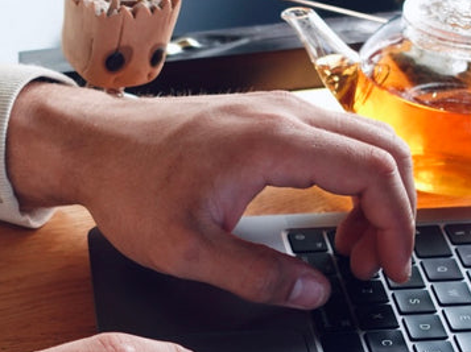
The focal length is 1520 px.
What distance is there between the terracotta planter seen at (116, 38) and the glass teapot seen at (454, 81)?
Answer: 16.7 cm
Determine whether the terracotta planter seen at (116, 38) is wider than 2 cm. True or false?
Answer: true
